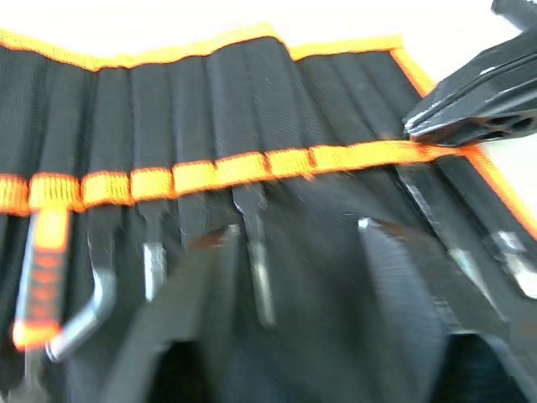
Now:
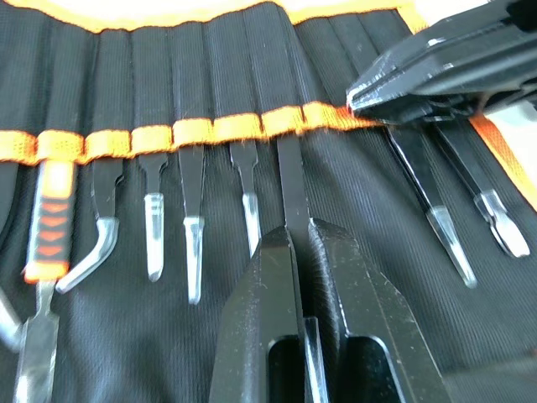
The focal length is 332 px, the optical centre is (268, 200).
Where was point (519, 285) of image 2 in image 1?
out of view
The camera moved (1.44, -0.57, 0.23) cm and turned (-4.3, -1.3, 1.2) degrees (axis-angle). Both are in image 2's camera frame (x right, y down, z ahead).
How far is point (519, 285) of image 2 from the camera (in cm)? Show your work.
Same point in image 1: out of view, so can't triangulate
Depth ≈ 10.4 cm
